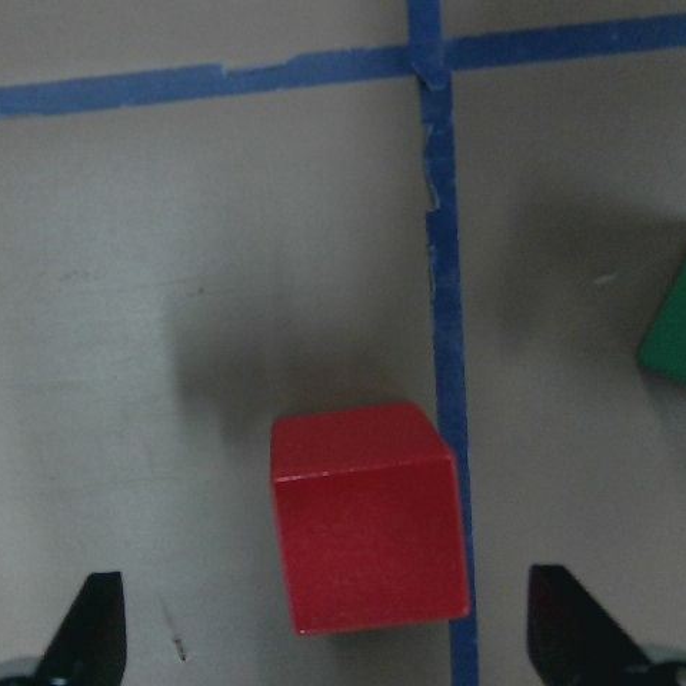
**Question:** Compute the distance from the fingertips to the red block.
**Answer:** About 24 mm.

